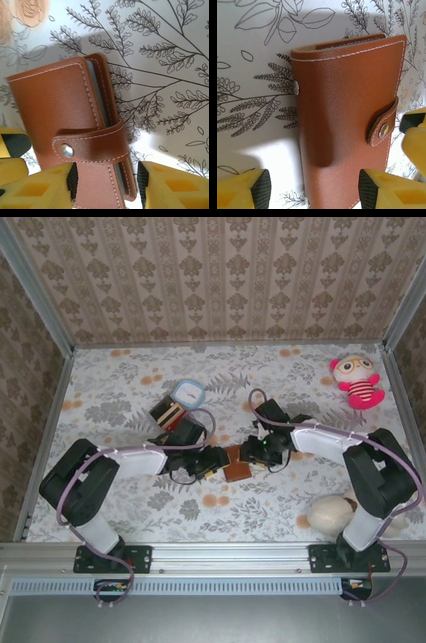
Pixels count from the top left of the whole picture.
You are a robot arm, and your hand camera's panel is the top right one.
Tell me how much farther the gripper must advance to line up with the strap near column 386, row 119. Depth-wise, along the approach, the strap near column 386, row 119 lies in front of the fingers by 3.0cm.
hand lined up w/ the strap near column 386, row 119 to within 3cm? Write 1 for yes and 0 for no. 0
